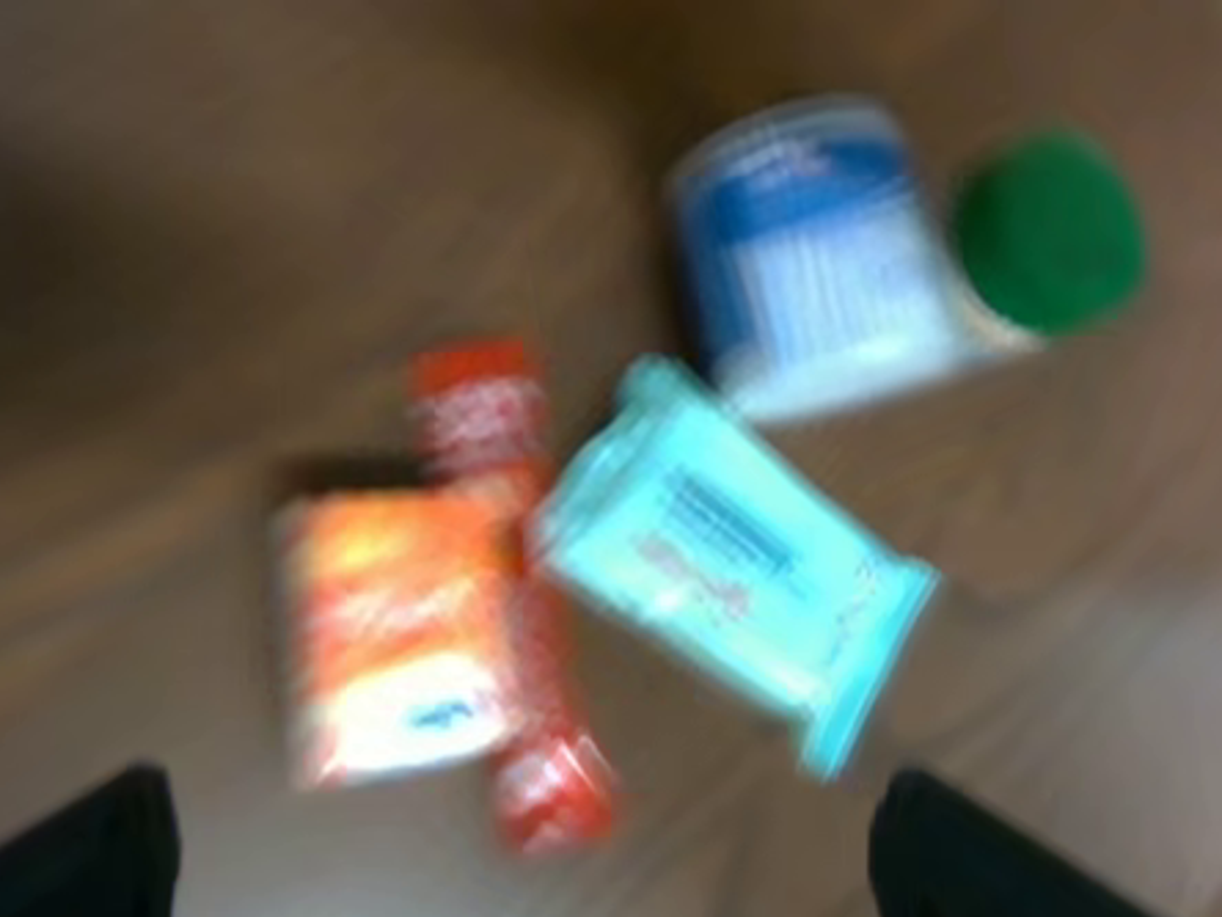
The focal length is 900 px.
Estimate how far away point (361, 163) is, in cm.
29.6
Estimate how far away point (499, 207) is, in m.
0.311
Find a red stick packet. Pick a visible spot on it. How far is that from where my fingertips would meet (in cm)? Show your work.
Where the fingertips would meet: at (521, 813), depth: about 9.5 cm
Red stick packet: at (477, 381), depth: about 29.3 cm
Ahead = object depth - fingertip depth = 29.3 - 9.5 = 19.8 cm
Right of the fingertips: about -1.6 cm
Down from the fingertips: about -7.1 cm
Straight-line distance = sqrt(ahead^2 + right^2 + down^2) = sqrt(19.8^2 + (-1.6)^2 + (-7.1)^2) = 21.1 cm
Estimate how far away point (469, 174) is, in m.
0.309
